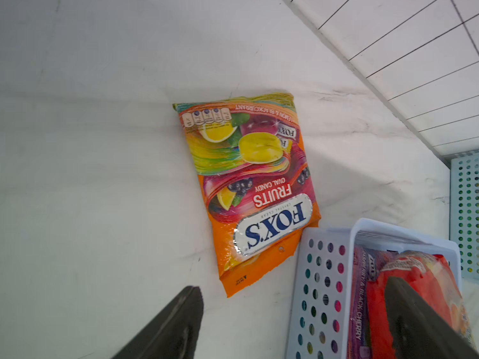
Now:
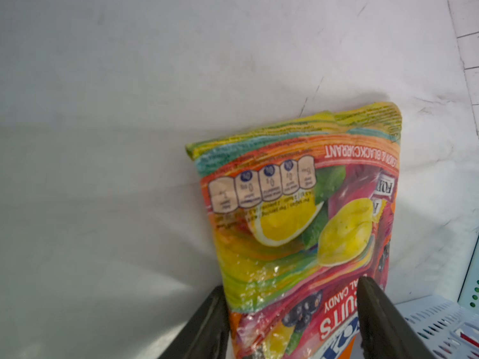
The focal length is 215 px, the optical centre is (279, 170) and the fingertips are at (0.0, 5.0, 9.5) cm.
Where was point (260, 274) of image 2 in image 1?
[208, 155]
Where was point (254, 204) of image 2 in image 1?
[201, 124]
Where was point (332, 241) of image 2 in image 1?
[248, 148]
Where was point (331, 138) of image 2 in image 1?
[236, 101]
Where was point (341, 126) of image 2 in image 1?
[244, 98]
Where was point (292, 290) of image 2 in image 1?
[230, 171]
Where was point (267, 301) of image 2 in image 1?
[216, 172]
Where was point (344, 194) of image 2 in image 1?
[250, 126]
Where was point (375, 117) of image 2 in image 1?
[272, 97]
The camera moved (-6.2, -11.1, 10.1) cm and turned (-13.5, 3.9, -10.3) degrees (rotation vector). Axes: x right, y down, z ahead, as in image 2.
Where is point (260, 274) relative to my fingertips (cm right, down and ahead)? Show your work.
Same point in image 1: (208, 155)
Lens distortion: small
Without the rotation = (208, 155) rotated by (13.5, -3.9, 10.3) degrees = (196, 86)
Parallax in y = 86 - 274 = -188 px
Pixels from centre = 86 - 170 = -84 px
Depth = (focal length × move down - pixels from centre × move ahead) / parallax = (215 × (-11.1) - (-84) × 10.1) / (-188) = (-2386.5 - (-848.4)) / (-188) = -1538.1 / (-188) = 8.2 cm
Right of the camera ≈ -0.7 cm
Down from the camera ≈ 3.7 cm
From the fingertips = (right, down, depth) - fingertips = (-0.7, 3.7, 8.2) - (0.0, 5.0, 9.5) = (-0.7, -1.3, -1.3) cm
Between the fingers? no
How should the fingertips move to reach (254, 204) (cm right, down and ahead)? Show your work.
Same point in image 1: (201, 124)
Lens distortion: small
Without the rotation = (201, 124) rotated by (13.5, -3.9, 10.3) degrees = (191, 48)
Parallax in y = 48 - 204 = -156 px
Pixels from centre = 48 - 170 = -122 px
Depth = (focal length × move down - pixels from centre × move ahead) / parallax = (215 × (-11.1) - (-122) × 10.1) / (-156) = (-2386.5 - (-1232.2)) / (-156) = -1154.3 / (-156) = 7.4 cm
Right of the camera = (x - centre x) × depth / focal length = (254 - 279) × 7.4 / 215 = -0.9 cm
Down from the camera = (y - centre y) × depth / focal length = (204 - 170) × 7.4 / 215 = 1.2 cm
From the fingertips = (right, down, depth) - fingertips = (-0.9, 1.2, 7.4) - (0.0, 5.0, 9.5) = (-0.9, -3.8, -2.1) cm
Between the fingers? no
